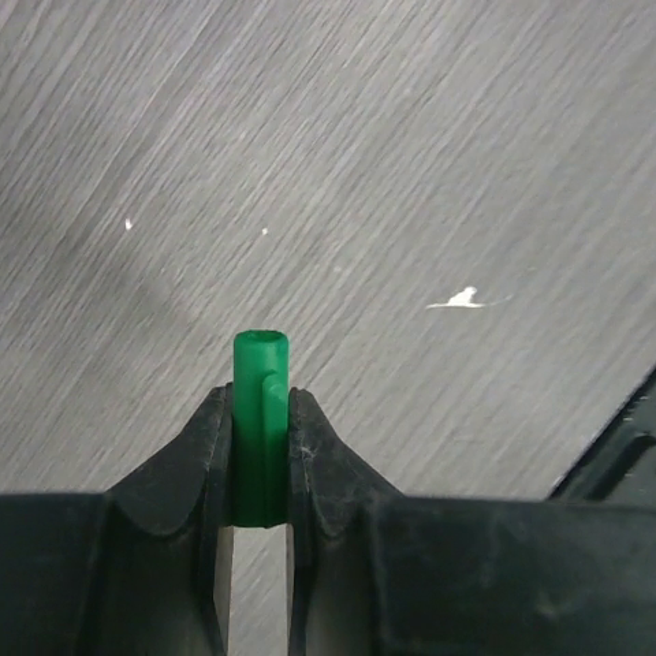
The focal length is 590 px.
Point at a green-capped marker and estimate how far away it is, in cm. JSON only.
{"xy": [261, 345], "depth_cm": 11.1}
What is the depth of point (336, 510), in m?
0.075
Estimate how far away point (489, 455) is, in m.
0.252
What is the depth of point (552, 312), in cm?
23.9
